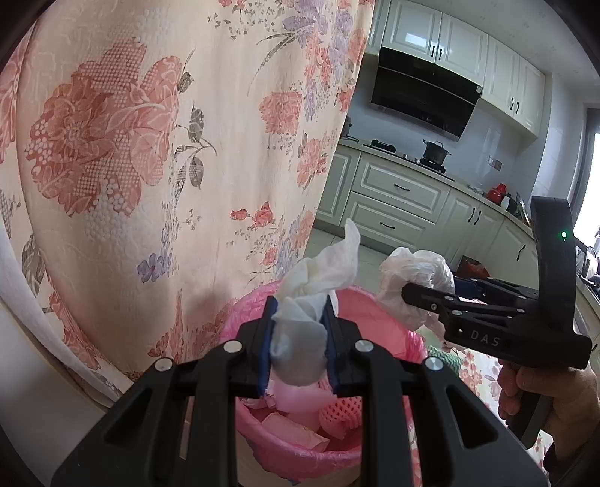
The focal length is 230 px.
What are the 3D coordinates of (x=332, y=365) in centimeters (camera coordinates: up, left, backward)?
(-4.3, -1.2, -7.6)

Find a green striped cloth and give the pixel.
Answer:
(445, 355)

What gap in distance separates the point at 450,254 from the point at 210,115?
197.8 centimetres

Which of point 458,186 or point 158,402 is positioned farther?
point 458,186

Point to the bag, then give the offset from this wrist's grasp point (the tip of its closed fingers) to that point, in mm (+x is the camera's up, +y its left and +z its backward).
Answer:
(413, 278), offset (8, -99, -51)

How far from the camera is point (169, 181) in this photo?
0.137 metres

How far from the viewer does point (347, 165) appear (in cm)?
164.4

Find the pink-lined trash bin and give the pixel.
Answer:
(379, 310)

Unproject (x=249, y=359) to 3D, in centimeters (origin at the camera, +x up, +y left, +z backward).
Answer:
(-4.1, 1.8, -7.6)

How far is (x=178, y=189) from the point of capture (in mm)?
171

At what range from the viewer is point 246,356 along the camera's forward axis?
77mm

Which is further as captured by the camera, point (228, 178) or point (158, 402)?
point (228, 178)

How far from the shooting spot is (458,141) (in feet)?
5.309

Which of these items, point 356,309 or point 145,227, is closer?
point 145,227

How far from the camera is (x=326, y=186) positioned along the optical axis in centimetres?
177.1

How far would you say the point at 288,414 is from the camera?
0.873ft

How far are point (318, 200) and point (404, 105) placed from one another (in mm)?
1703

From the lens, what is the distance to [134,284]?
0.115 metres

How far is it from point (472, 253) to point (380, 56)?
180.2cm

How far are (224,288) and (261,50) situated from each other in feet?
1.033

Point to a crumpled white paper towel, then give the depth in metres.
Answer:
(318, 278), 0.125 metres
